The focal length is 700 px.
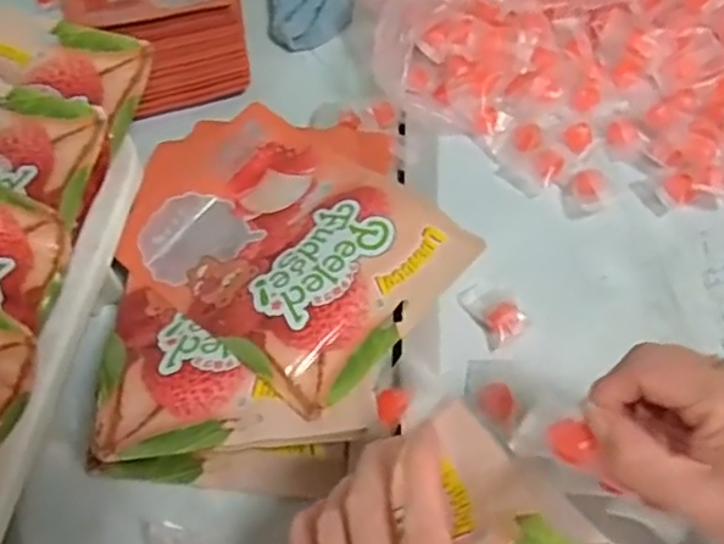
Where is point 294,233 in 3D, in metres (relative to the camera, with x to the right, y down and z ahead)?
(-0.045, -0.025, 0.467)

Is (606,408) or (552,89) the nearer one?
(606,408)

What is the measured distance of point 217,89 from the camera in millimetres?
591

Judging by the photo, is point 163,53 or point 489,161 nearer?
point 489,161

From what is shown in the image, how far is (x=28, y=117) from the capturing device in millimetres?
453

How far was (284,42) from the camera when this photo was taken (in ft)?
2.05

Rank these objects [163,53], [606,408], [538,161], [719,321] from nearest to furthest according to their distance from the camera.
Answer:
1. [606,408]
2. [719,321]
3. [538,161]
4. [163,53]

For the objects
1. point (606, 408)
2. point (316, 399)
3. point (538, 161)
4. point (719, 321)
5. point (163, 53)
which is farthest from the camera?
point (163, 53)

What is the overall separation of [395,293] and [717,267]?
23.0cm

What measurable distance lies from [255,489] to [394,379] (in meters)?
0.11

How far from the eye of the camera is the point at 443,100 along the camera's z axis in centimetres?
56.1

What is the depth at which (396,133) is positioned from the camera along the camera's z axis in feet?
1.86

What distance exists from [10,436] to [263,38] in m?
0.42

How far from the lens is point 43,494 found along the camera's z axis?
440mm

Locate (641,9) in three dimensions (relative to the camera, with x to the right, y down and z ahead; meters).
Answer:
(0.227, -0.214, 0.573)

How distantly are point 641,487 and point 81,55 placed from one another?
1.434 feet

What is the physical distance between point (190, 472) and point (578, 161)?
1.146 ft

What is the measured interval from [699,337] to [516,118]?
0.701 ft

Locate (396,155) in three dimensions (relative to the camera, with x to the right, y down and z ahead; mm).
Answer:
(27, -91, 549)

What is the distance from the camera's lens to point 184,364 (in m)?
0.41

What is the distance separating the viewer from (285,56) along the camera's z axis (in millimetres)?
631

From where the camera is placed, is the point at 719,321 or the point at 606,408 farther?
the point at 719,321

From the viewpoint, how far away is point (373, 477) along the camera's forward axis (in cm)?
30.5
